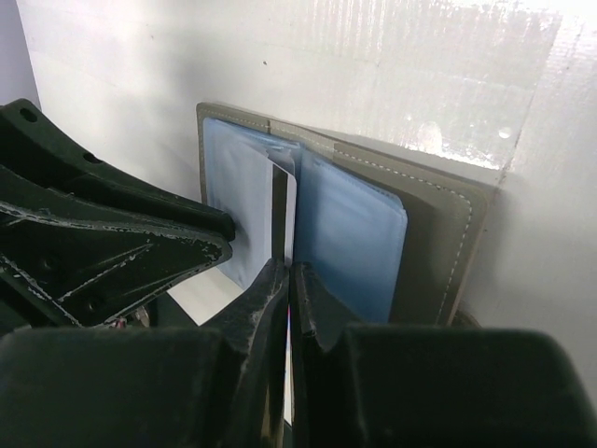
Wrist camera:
Q1. camera to the point at (514, 57) distance pls
(Unit: cm) Return JSON.
A1. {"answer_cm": 9.5}

Q2. Distance to the point at (226, 63) exceeds distance to the point at (331, 311) by how much in cm? Return JSON.
A2. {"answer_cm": 9.4}

Q3. Depth-wise, how much farther is the point at (278, 224) than the point at (394, 21) in cm? Return JSON.
A3. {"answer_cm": 3.3}

Q4. Quick one: depth of the point at (165, 249) in cm? Return JSON.
A4. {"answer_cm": 17.3}

Q5. What is the true 3D distance from the point at (271, 26) to the point at (331, 311) in cm? Return JSON.
A5. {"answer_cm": 12.4}

